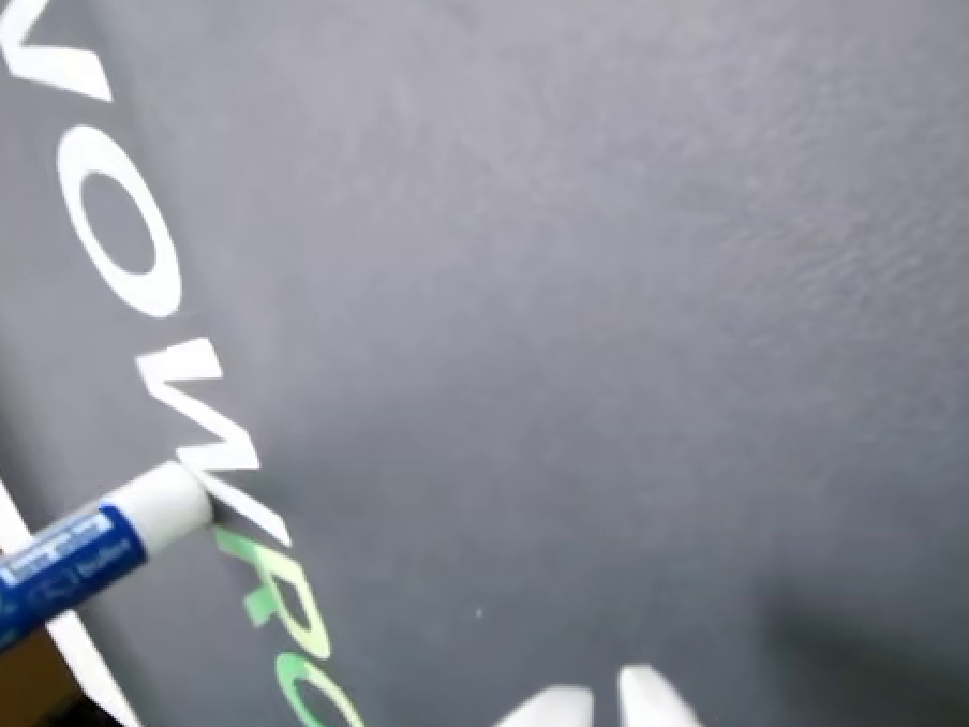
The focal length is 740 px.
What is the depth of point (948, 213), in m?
0.06
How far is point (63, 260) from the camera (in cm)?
17.0
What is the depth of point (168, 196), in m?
0.13
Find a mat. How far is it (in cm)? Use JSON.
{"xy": [751, 213], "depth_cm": 7.2}
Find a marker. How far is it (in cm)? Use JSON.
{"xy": [41, 584], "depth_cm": 15.4}
